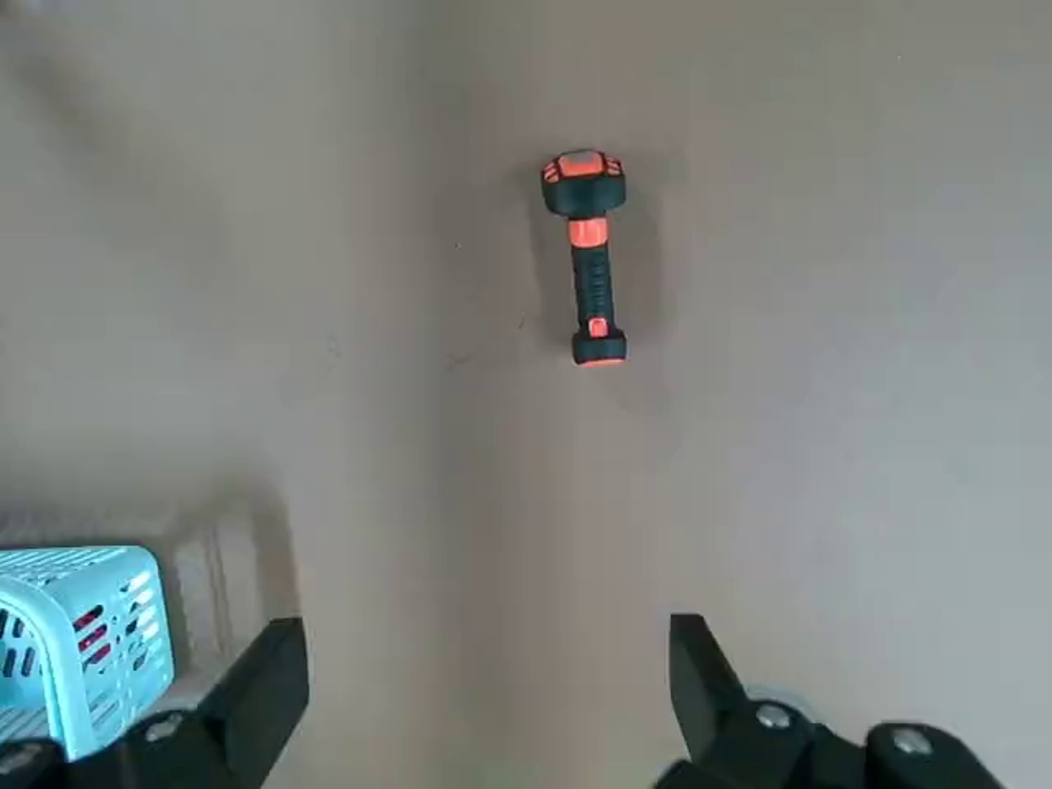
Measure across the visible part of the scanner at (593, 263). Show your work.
Actual size ≈ 18.6 cm
Edge pixels: (579, 150), (606, 364)
Size in the image = √((606 - 579)² + (364 - 150)²) = 216 px
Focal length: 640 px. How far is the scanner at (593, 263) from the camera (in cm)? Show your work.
Distance from the camera = focal length × actual size / size in the image = 640 × 18.6 / 216 = 55.1 cm
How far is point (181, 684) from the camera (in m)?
0.711
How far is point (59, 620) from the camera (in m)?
0.511
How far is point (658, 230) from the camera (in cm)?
59.7
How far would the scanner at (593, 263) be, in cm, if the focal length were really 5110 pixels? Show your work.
Distance from the camera = focal length × actual size / size in the image = 5110 × 18.6 / 216 = 440.0 cm
